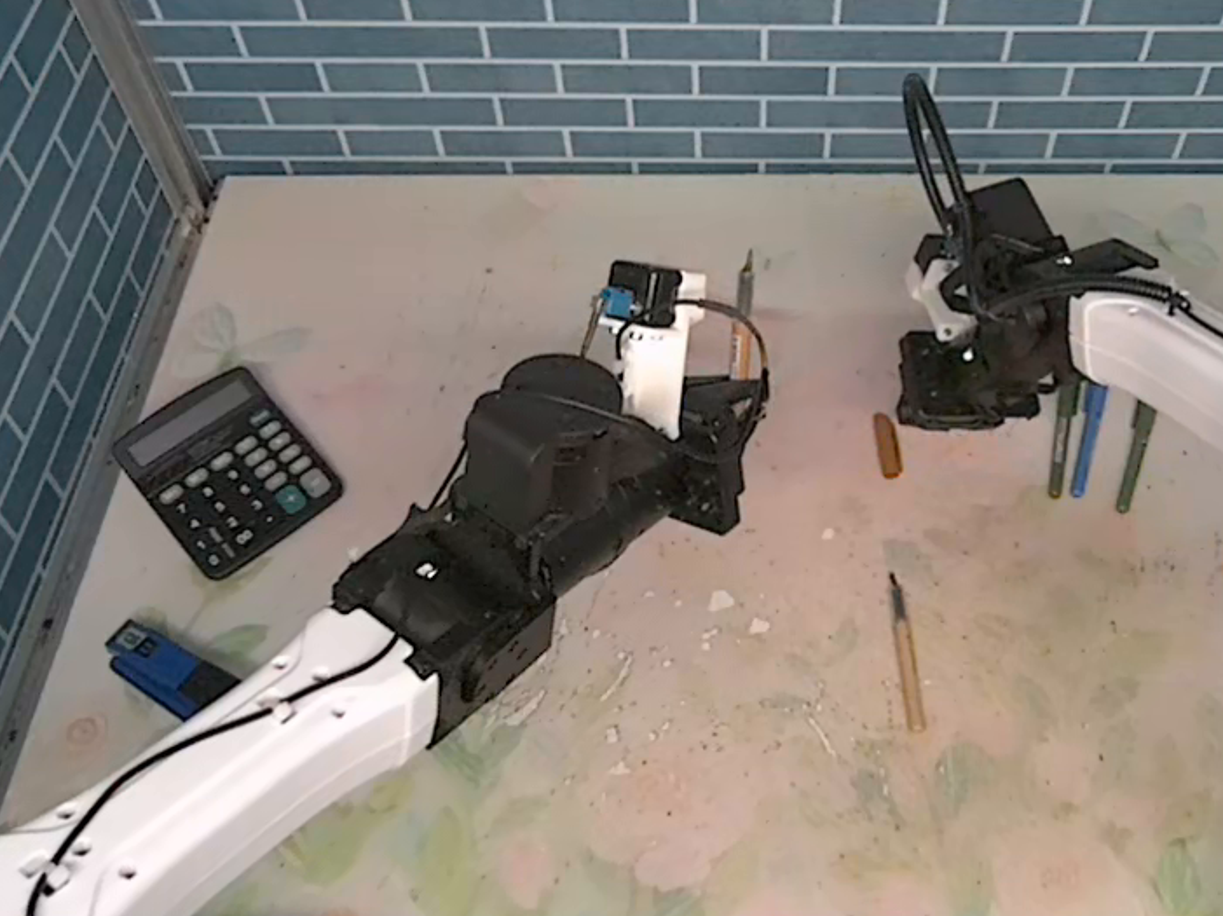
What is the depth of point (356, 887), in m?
0.837
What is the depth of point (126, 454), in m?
1.002
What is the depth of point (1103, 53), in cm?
114.9
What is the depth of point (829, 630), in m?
0.949
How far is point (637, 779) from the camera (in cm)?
87.9
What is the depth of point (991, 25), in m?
1.128
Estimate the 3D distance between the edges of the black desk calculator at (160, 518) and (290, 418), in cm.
12.0
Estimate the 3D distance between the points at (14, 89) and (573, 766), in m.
0.670
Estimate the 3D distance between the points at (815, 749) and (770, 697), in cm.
4.9
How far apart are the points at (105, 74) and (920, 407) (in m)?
0.772
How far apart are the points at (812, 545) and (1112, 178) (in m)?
0.511
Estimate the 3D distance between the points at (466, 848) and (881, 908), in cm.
27.5
